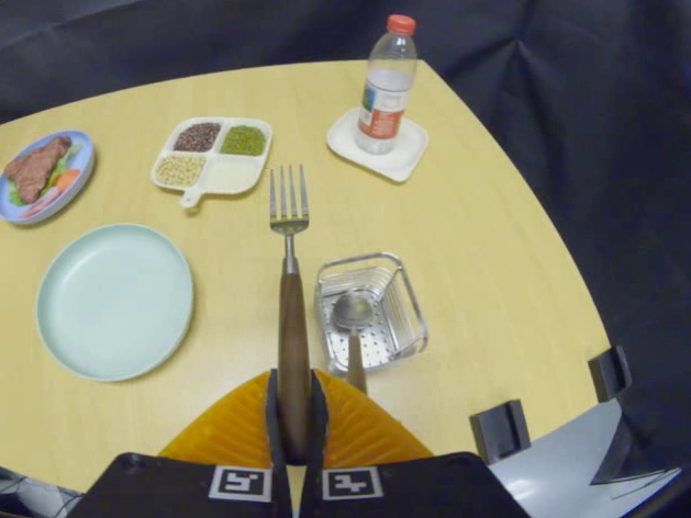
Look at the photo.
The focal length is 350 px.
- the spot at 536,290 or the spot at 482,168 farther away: The spot at 482,168.
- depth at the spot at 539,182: 91.4 centimetres.
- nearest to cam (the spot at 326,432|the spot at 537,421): The spot at 326,432.
